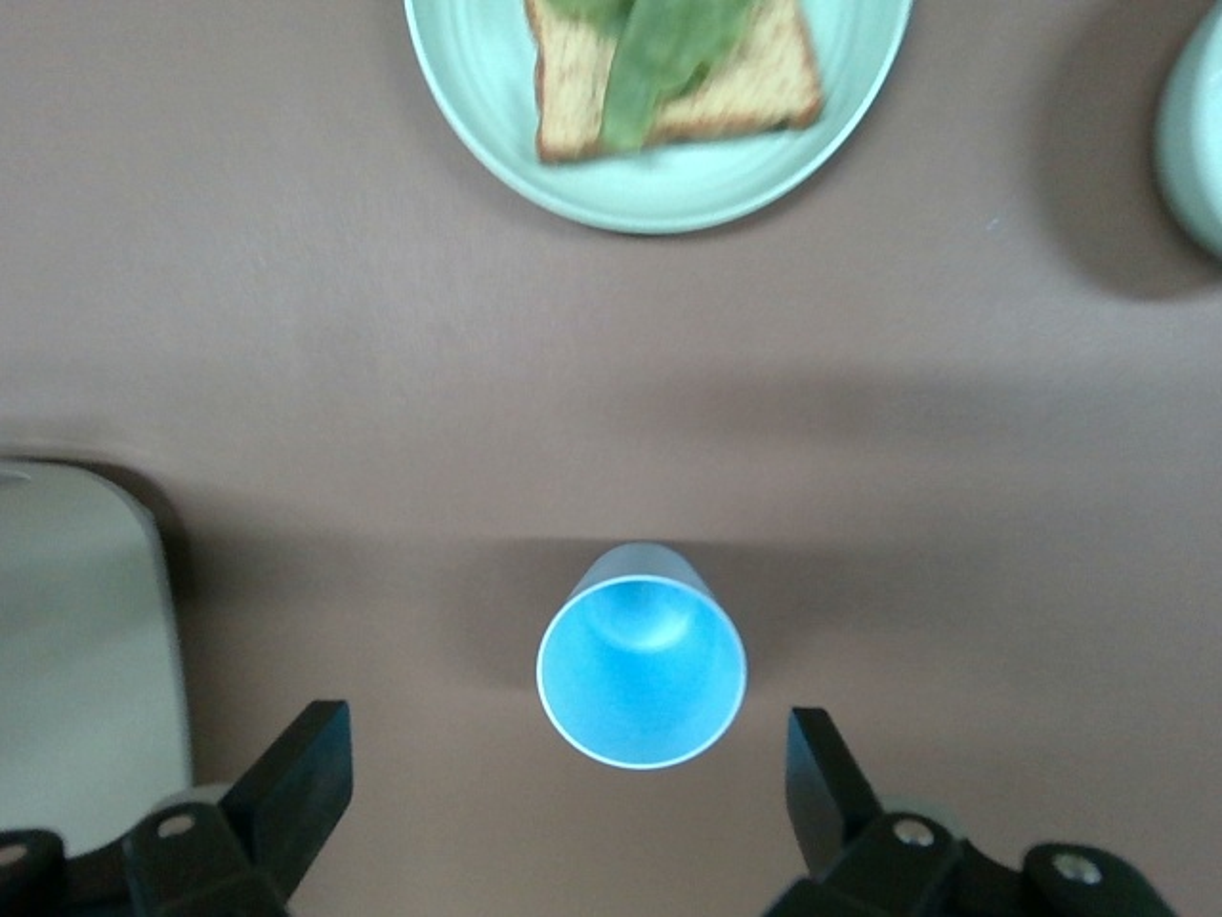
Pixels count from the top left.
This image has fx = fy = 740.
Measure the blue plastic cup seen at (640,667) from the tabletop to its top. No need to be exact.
7 centimeters.
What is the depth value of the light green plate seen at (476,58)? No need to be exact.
31 centimeters.
